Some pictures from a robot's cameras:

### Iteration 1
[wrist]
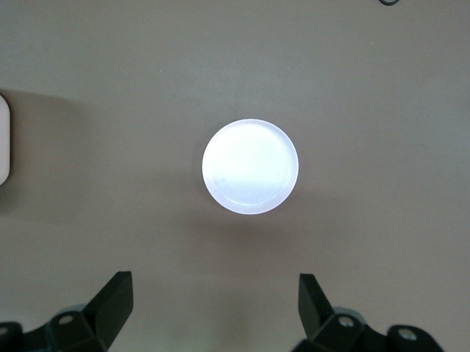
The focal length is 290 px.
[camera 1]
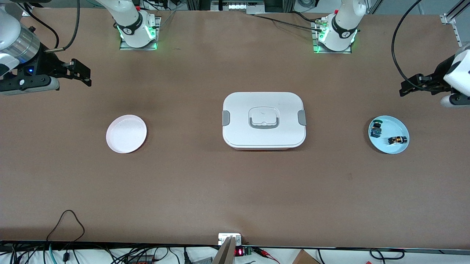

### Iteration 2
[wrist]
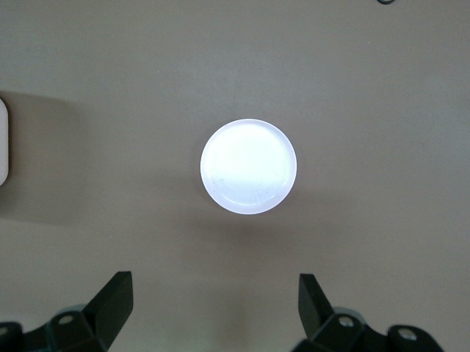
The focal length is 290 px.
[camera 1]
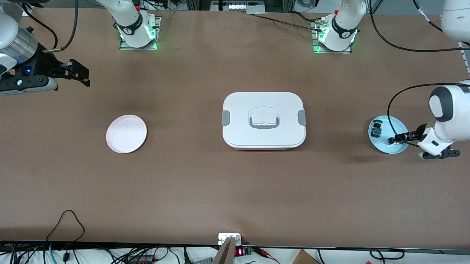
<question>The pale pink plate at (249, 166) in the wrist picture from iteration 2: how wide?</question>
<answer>18.7 centimeters</answer>
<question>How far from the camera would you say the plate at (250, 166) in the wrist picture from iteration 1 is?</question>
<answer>56.1 centimeters</answer>
